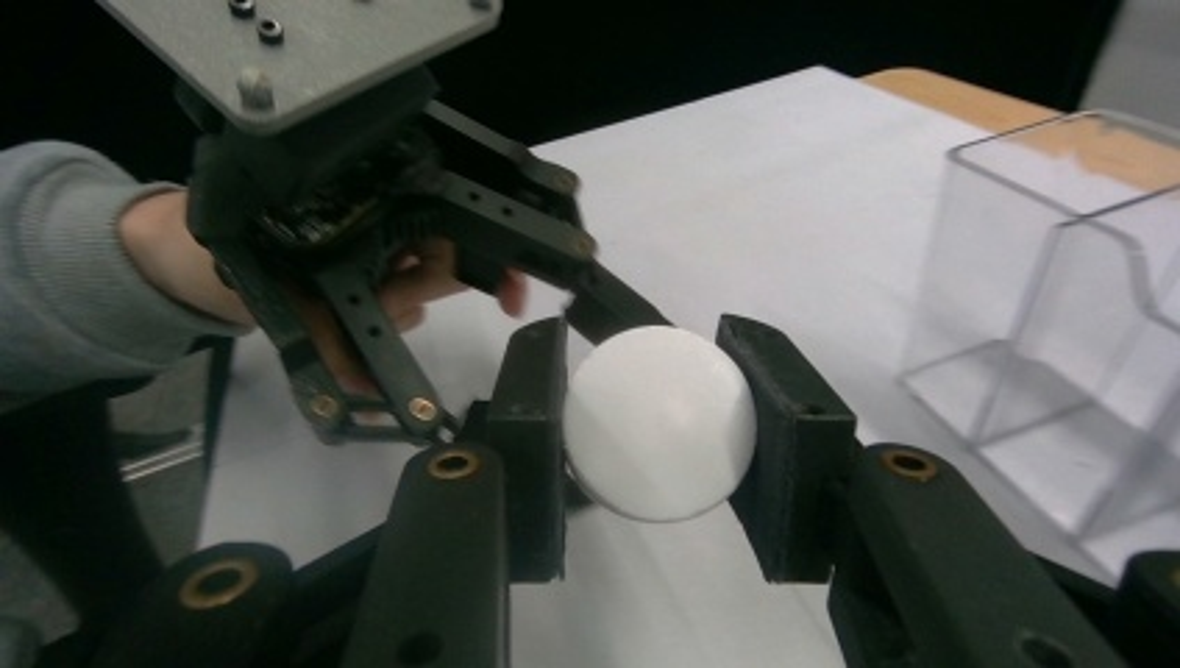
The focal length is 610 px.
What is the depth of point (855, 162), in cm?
39.8
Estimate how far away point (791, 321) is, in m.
0.291
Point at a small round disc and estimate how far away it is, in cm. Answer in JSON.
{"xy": [660, 430], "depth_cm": 8.4}
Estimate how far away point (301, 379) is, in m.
0.142
